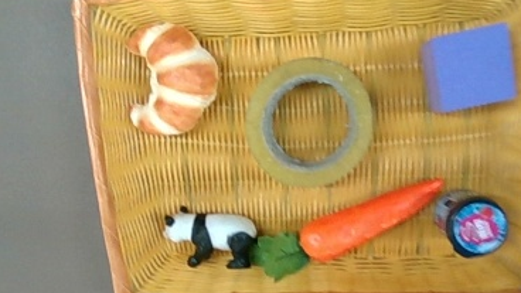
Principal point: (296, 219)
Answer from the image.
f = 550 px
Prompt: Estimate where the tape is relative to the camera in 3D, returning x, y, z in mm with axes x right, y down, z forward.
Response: (-6, -43, 482)

